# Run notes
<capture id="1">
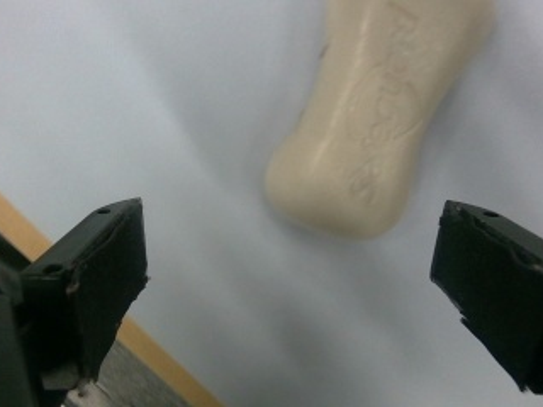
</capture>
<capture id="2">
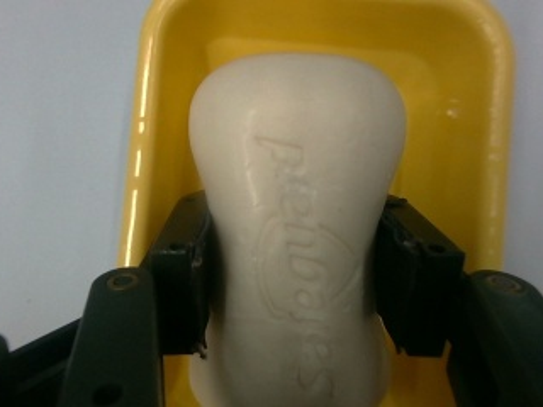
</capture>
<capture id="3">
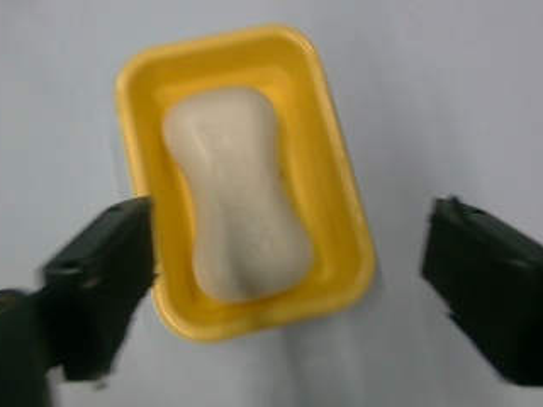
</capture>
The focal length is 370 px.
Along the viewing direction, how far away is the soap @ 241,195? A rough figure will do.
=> 0.15 m
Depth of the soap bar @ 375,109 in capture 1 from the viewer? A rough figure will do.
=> 0.11 m
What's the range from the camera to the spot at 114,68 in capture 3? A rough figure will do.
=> 0.19 m
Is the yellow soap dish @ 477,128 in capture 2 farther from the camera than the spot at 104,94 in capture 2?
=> no
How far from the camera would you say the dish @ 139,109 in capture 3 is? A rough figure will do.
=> 0.16 m
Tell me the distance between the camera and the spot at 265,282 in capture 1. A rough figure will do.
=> 0.17 m
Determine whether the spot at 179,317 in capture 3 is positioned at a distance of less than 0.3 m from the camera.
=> yes
